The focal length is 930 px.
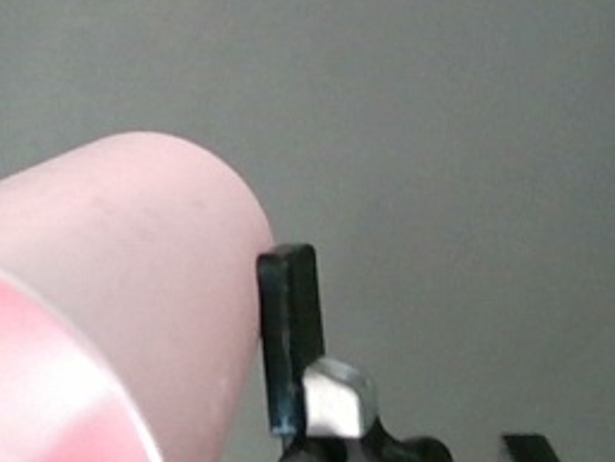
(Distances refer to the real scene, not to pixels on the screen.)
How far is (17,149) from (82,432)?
0.439 metres

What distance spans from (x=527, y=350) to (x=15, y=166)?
0.386m

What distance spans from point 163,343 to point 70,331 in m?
0.024

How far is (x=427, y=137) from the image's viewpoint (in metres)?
0.600

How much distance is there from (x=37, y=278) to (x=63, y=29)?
0.450 meters

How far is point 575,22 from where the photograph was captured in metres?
0.553

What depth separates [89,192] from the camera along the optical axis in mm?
210

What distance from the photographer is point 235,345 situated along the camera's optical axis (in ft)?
0.744

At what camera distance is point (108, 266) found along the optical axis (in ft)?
0.629

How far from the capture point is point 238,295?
232 millimetres

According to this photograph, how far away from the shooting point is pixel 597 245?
0.625 meters

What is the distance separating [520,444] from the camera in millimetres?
149

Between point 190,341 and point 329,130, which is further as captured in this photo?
point 329,130

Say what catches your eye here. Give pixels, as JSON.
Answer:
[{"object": "cup", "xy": [65, 357]}]

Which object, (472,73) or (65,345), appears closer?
(65,345)

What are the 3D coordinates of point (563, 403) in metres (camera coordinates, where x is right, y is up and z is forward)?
(0.185, -0.124, 0.694)

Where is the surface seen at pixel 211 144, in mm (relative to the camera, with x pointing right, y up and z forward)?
(-65, 58, 620)

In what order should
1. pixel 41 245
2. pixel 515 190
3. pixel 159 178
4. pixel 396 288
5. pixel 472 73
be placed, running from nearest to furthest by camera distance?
1. pixel 41 245
2. pixel 159 178
3. pixel 472 73
4. pixel 515 190
5. pixel 396 288
